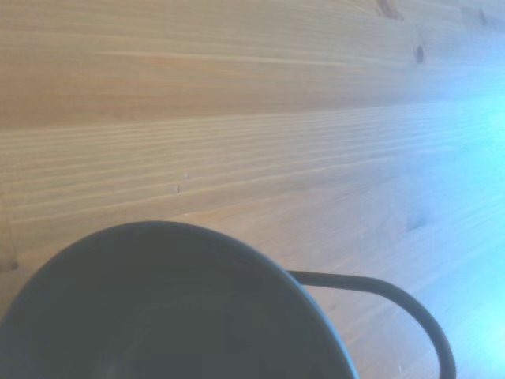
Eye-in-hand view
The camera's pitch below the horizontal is 48°.
